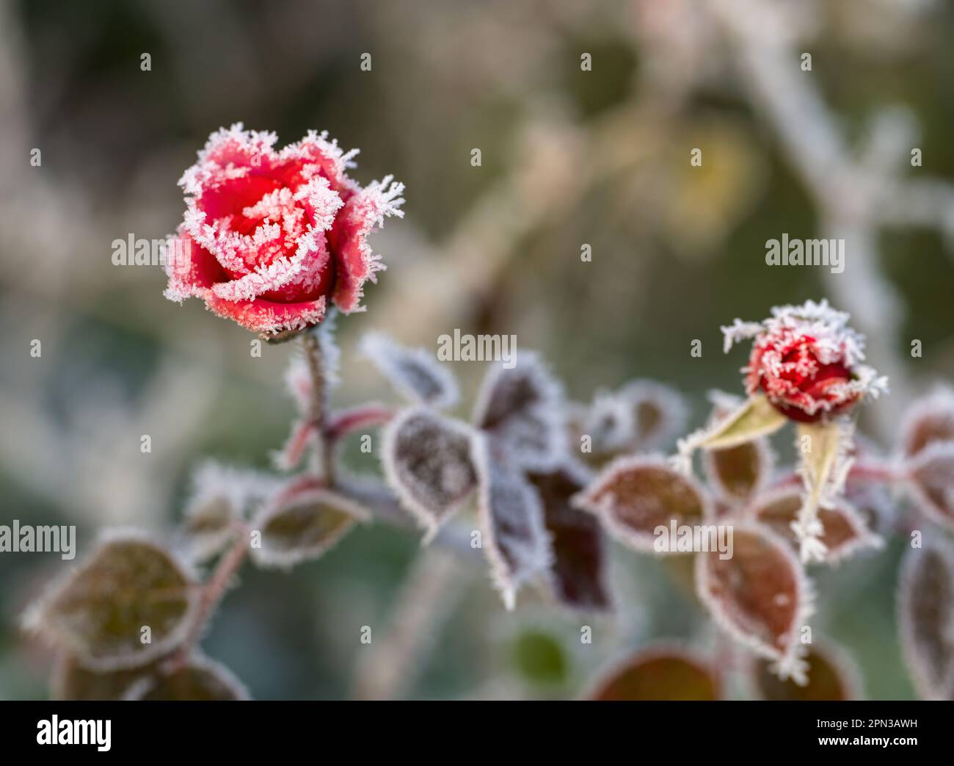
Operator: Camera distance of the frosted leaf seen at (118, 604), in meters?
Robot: 0.296 m.
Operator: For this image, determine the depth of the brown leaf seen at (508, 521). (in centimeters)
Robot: 28.4 cm.
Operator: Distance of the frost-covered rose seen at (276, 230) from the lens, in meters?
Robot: 0.248 m.
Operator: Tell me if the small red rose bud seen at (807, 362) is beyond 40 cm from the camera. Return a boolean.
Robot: False
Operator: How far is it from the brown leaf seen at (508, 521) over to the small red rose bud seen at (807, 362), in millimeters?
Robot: 63 mm.
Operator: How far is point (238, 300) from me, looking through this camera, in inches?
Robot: 9.8 in.
